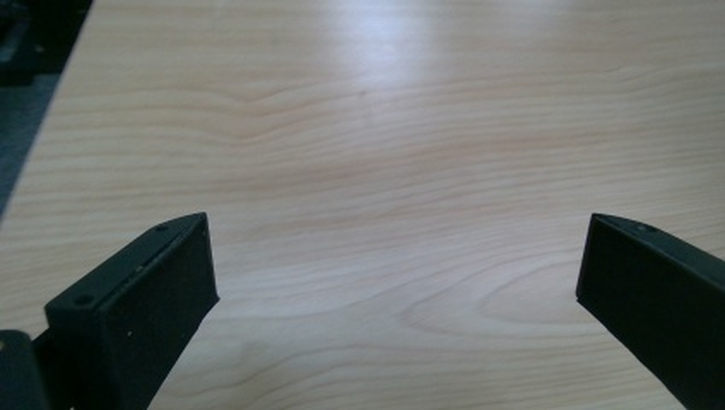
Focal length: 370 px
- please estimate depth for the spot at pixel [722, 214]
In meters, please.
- 0.168 m
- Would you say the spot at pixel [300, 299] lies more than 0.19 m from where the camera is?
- No
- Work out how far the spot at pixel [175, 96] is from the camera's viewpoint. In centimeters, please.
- 18.4 cm
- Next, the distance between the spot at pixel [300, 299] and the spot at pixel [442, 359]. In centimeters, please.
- 5.3 cm
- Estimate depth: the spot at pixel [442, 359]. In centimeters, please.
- 12.6 cm
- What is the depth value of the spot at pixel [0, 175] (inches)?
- 39.1 in
